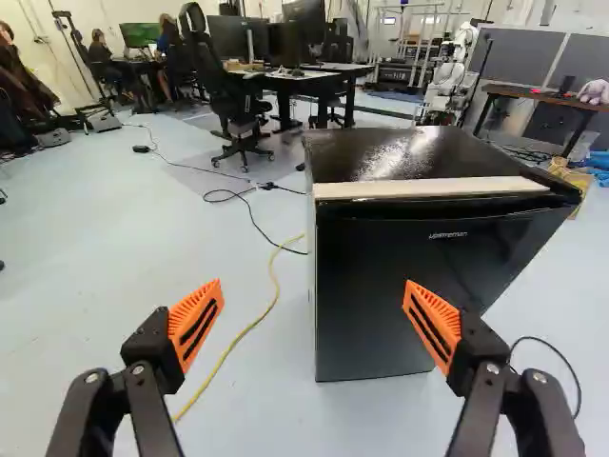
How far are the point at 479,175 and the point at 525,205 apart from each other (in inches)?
3.66

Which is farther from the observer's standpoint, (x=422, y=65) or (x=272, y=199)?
(x=422, y=65)

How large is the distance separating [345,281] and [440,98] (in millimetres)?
2927

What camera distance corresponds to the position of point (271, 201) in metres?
1.84

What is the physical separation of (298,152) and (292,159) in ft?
0.71

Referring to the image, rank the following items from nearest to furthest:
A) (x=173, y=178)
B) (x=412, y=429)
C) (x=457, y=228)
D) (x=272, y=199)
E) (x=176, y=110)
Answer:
(x=457, y=228)
(x=412, y=429)
(x=272, y=199)
(x=173, y=178)
(x=176, y=110)

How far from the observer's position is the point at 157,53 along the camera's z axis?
329.2 cm

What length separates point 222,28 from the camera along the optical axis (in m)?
1.71

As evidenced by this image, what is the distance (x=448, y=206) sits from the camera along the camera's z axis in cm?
38.0

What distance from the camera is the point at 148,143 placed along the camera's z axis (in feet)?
9.81

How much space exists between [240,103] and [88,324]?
1.66 m

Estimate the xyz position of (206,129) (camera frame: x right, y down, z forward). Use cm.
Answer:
(-161.2, -162.4, 342.8)

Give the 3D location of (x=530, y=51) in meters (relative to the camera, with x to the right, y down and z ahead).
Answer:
(2.247, -1.916, 2.258)

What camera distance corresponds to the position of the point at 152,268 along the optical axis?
4.275 feet

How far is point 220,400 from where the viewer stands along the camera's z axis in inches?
31.90

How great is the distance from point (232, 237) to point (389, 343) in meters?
1.16

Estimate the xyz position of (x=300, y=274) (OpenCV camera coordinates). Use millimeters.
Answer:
(-75, 209, 1255)

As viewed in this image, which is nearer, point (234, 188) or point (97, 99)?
point (234, 188)

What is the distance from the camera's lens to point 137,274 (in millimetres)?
1267

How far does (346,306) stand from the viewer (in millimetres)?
531

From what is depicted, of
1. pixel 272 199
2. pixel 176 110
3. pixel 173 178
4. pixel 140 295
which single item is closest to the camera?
pixel 140 295

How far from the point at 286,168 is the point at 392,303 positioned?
2.01 metres

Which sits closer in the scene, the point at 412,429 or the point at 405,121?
the point at 412,429
